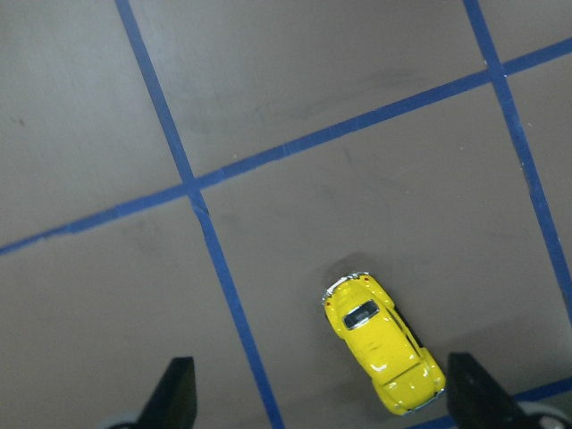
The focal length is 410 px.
(1) Give the depth of the spot at (207,135) relative to the camera.
(A) 18.4 inches (B) 12.5 inches
Solution: B
(2) Depth of the spot at (11,226) from the viewer?
(A) 13.2 inches (B) 8.7 inches (C) 5.8 inches (D) 19.8 inches
Solution: A
(3) Taking 27 inches as the threshold, is the spot at (426,88) beyond it from the camera?
(A) No (B) Yes
Solution: A
(4) How much is the distance from the spot at (27,224) to the spot at (309,374)?
(A) 6.2 inches (B) 10.1 inches
Solution: B
(5) How far are the spot at (426,88) and the spot at (242,306) from each other?
(A) 8.5 inches (B) 12.2 inches
Solution: A
(6) Roughly how far is the spot at (11,226) from the spot at (529,107) in the actual scene?
(A) 29.9 inches (B) 16.2 inches (C) 8.7 inches (D) 55.4 inches
Solution: B
